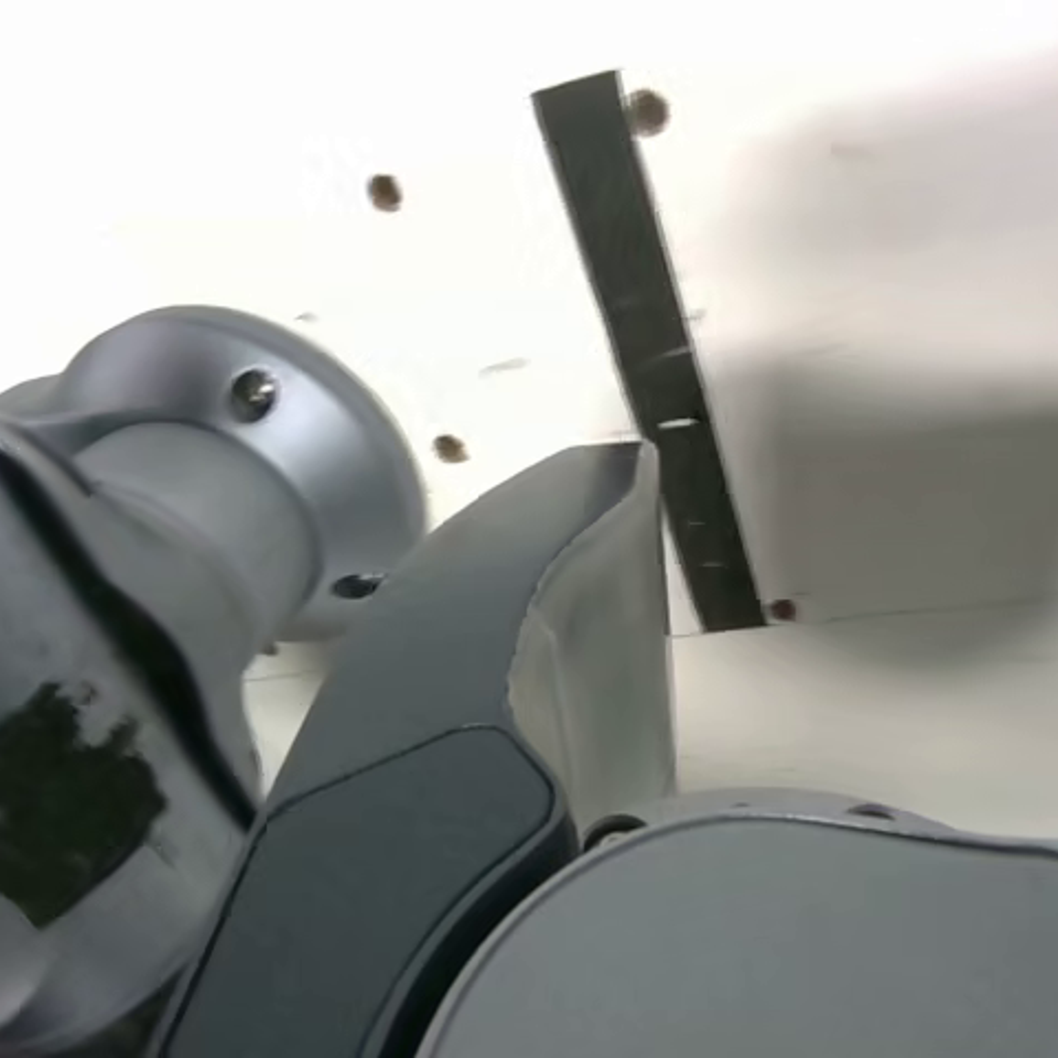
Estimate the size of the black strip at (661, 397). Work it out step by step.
Physical span ≈ 14.8 cm
Edge pixels: (573, 81), (726, 629)
Span in pixels = √((726 - 573)² + (629 - 81)²) = 569 px
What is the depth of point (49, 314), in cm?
23.0
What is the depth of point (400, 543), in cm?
24.1
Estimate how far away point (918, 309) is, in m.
0.194
